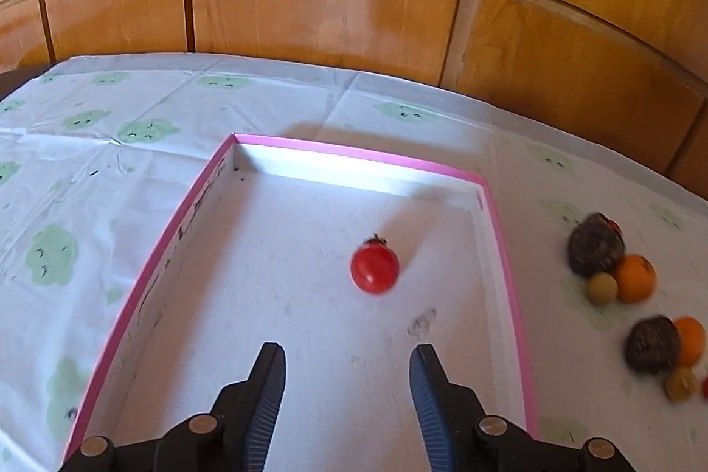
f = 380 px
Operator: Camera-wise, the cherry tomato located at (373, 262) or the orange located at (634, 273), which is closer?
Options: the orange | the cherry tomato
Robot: the cherry tomato
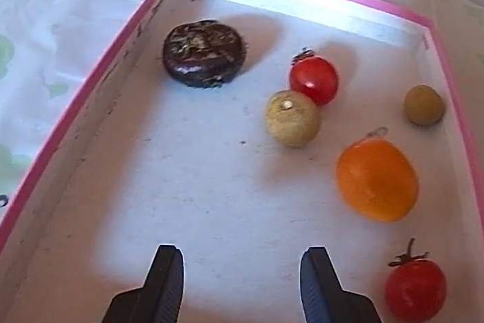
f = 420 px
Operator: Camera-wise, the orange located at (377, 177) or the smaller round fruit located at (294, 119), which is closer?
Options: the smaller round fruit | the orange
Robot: the orange
